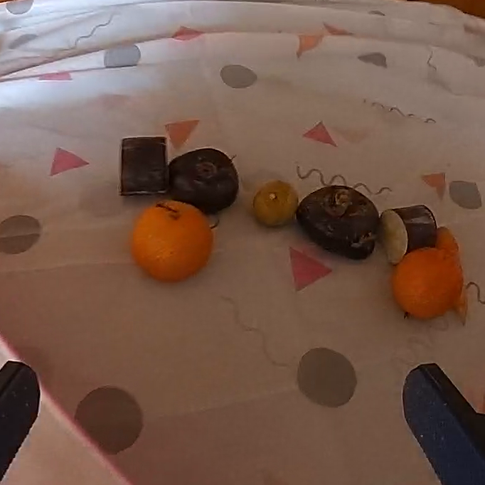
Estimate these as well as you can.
Were the small yellow fruit seen at (x=273, y=205) swapped with the orange seen at (x=171, y=246), would the small yellow fruit seen at (x=273, y=205) move toward the right side of the frame?
=> no
Would shifting the orange seen at (x=171, y=246) a little to the right in the picture bring it closer to the small yellow fruit seen at (x=273, y=205) there?
=> yes
